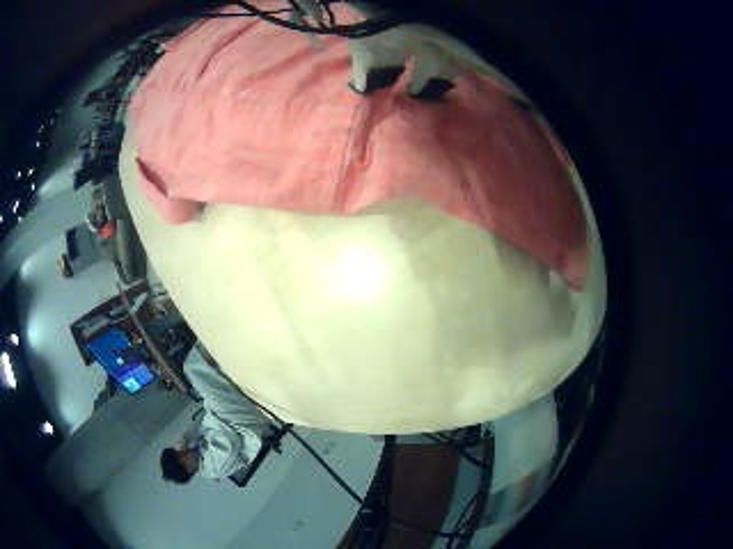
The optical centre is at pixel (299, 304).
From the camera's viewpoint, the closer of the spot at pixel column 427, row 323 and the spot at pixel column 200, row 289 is the spot at pixel column 427, row 323.
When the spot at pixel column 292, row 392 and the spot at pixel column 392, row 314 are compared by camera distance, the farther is the spot at pixel column 292, row 392.
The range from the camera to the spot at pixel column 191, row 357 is 31.1in.
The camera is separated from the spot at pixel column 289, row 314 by 5.5in.
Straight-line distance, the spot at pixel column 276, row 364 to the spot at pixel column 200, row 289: 5.3in.
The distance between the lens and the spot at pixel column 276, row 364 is 7.5in.
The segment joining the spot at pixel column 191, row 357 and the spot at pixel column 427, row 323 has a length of 39.2in.
